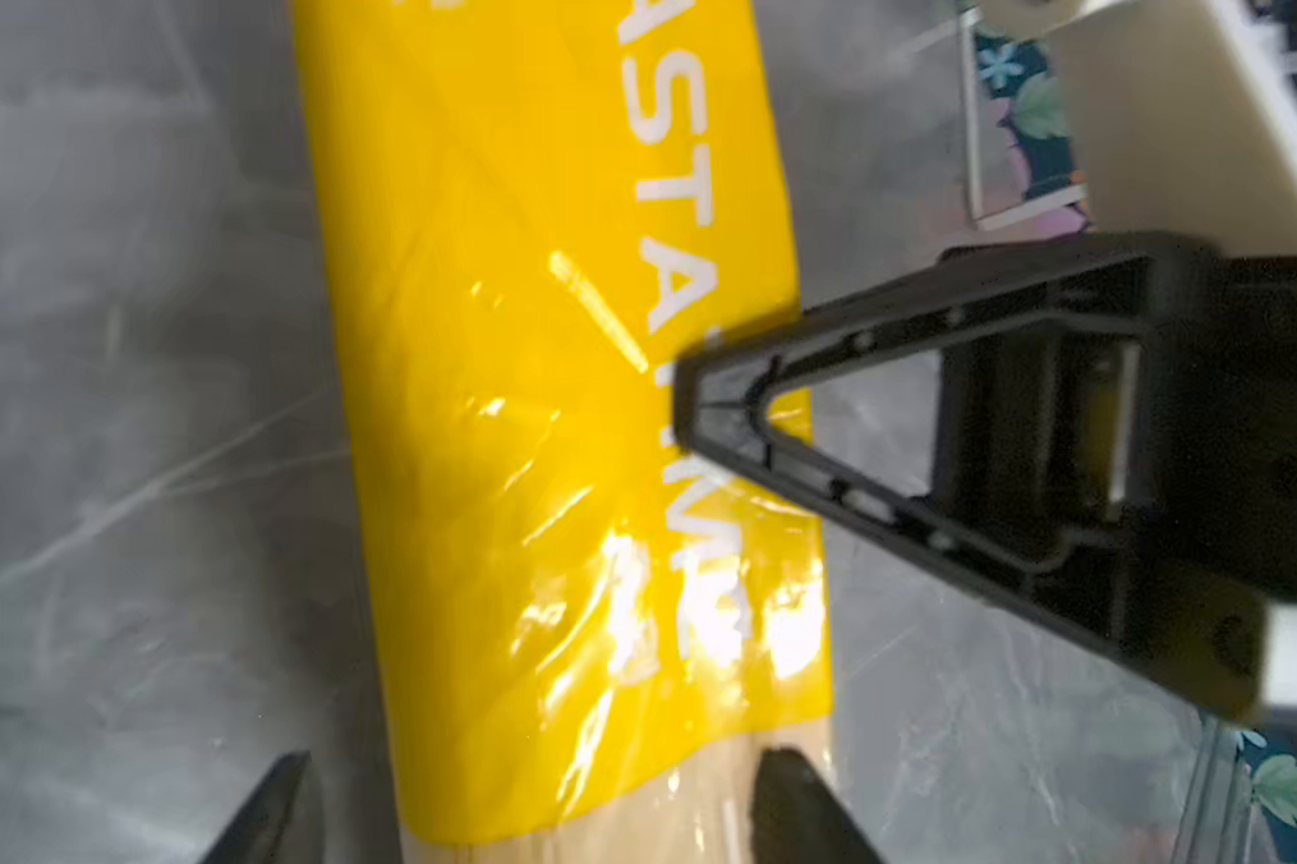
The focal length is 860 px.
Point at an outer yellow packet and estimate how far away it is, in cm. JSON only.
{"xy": [541, 133], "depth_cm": 14.1}
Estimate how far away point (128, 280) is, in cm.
16.3
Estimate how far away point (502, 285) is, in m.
0.136
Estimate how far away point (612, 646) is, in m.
0.136
